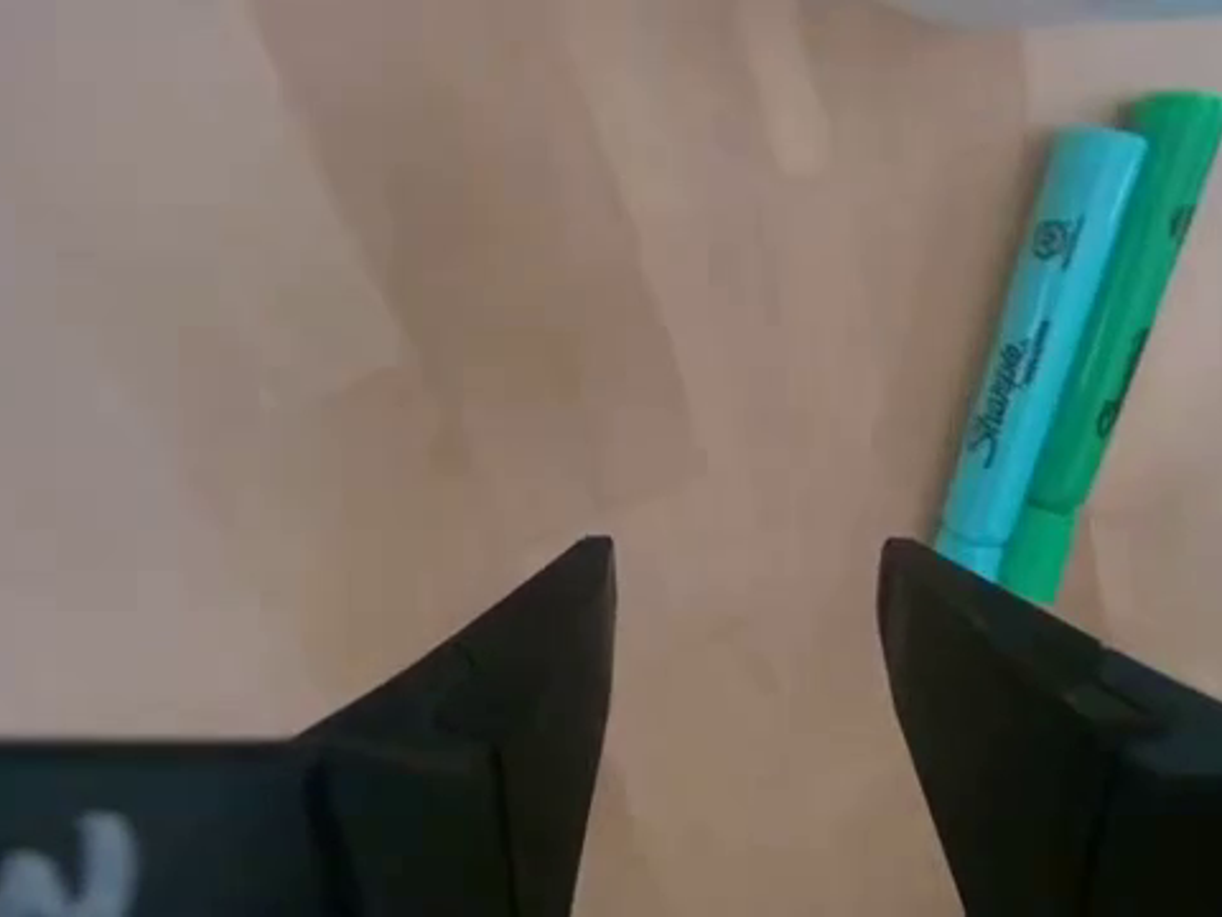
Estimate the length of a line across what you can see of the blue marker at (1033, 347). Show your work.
Physical size ≈ 1.7 cm
Edge pixels: (1000, 336), (1072, 360)
Size in the image = √((1072 − 1000)² + (360 − 336)²) = 76 px
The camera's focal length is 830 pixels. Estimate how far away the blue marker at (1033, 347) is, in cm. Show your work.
Depth = focal length × physical size / size in the image = 830 × 1.7 / 76 = 18.6 cm
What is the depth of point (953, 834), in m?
0.085
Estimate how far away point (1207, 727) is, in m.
0.062
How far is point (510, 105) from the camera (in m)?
0.153
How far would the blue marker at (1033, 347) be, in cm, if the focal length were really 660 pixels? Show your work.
Depth = focal length × physical size / size in the image = 660 × 1.7 / 76 = 14.8 cm
